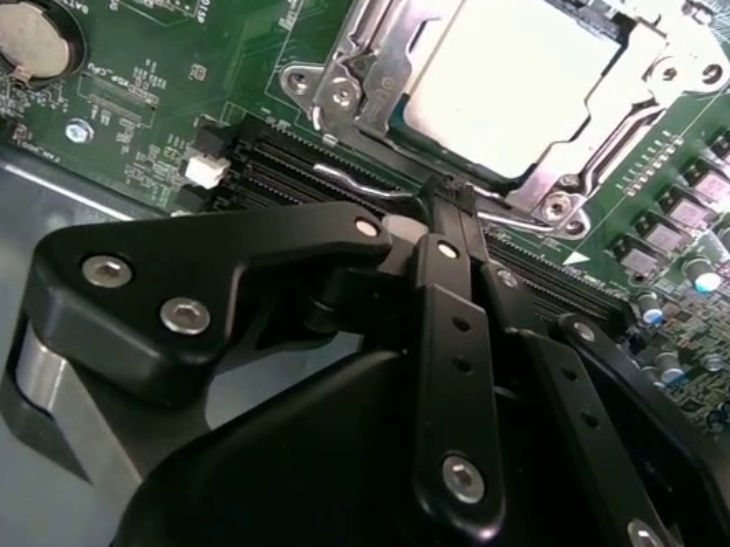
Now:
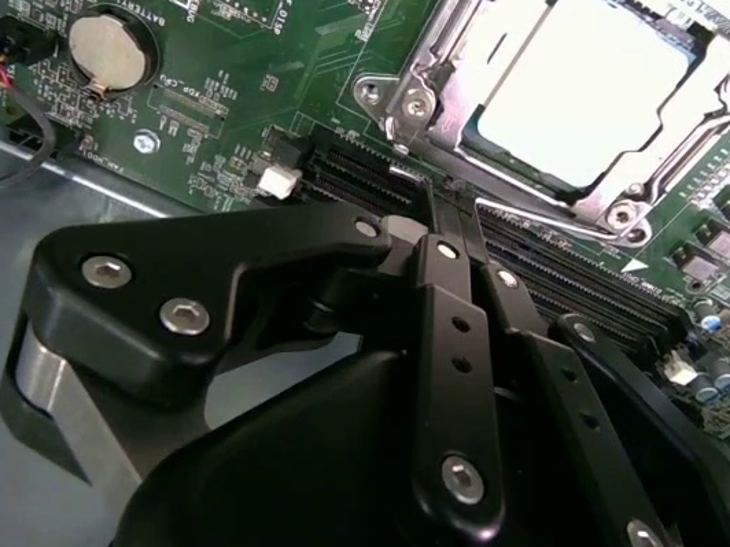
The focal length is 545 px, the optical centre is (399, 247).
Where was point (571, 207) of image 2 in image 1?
[505, 199]
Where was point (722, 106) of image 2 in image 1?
[651, 96]
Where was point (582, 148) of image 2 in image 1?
[511, 139]
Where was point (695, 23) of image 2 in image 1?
[618, 13]
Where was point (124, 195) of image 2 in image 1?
[59, 185]
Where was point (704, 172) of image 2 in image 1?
[639, 163]
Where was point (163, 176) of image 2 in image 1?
[99, 165]
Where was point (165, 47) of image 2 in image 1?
[91, 35]
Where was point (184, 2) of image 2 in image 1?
out of view
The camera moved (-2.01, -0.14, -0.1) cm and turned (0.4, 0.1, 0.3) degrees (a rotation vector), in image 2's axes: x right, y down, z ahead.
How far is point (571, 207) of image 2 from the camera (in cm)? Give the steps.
Match in image 1: (505, 199)
Lens distortion: small
Corrected for the turn = (505, 199) rotated by (-0.4, -0.1, -0.3) degrees = (504, 202)
Disparity in x = 504 − 571 = -67 px
Pixels from centre = 504 − 399 = 105 px
Depth = (focal length × move right − pixels from centre × move ahead) ÷ disparity = (545 × (-2.01) − 105 × (-0.1)) ÷ (-67) = (-1095.45 − (-10.5)) ÷ (-67) = -1084.95 ÷ (-67) = 16.2 cm
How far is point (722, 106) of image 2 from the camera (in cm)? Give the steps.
Match in image 1: (651, 96)
Lens distortion: small
Corrected for the turn = (651, 96) rotated by (-0.4, -0.1, -0.3) degrees = (649, 99)
Disparity in x = 649 − 722 = -73 px
Pixels from centre = 649 − 399 = 250 px
Depth = (focal length × move right − pixels from centre × move ahead) ÷ disparity = (545 × (-2.01) − 250 × (-0.1)) ÷ (-73) = (-1095.45 − (-25)) ÷ (-73) = -1070.45 ÷ (-73) = 14.7 cm
